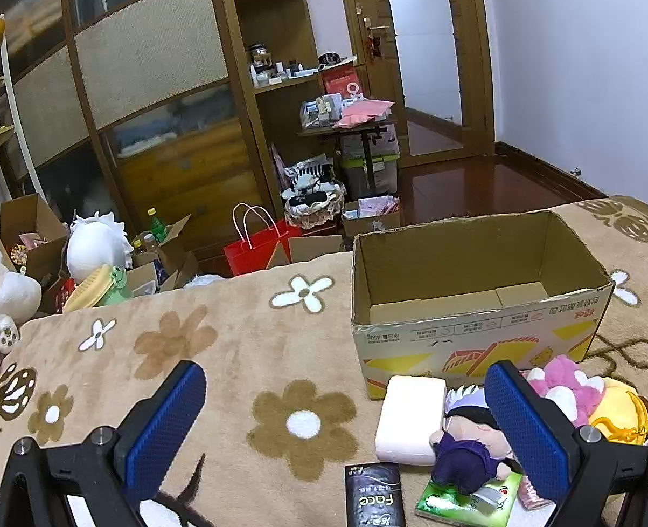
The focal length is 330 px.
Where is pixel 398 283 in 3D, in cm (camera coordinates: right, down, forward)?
(9.0, 2.5, 39.6)

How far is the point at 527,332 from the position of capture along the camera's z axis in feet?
0.785

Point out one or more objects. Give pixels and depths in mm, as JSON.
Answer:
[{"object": "green tissue pack", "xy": [468, 503], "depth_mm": 180}, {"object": "white tissue pack", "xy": [412, 417], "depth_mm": 234}, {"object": "black Face pack", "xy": [375, 497], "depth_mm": 212}, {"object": "brown flowered blanket", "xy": [253, 347], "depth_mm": 408}, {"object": "purple-clad doll", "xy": [464, 449], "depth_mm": 193}, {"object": "red bag", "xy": [256, 250], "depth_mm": 936}]

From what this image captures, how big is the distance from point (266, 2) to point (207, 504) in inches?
64.92

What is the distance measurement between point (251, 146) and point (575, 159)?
1.610 metres

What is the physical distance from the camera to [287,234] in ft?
3.224

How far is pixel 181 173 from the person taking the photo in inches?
53.54

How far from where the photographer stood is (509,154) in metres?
1.907

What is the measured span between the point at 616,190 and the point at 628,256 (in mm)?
1196

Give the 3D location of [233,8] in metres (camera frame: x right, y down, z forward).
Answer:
(-0.359, -0.956, 0.948)

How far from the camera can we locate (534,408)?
70 millimetres

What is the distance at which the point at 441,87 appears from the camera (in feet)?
5.887

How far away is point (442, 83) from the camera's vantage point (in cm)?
178.4

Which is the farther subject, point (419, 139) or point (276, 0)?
point (419, 139)

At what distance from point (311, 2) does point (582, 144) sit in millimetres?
1612

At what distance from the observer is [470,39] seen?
158.6cm

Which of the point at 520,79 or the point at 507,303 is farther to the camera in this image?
the point at 520,79

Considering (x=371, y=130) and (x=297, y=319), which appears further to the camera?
(x=371, y=130)
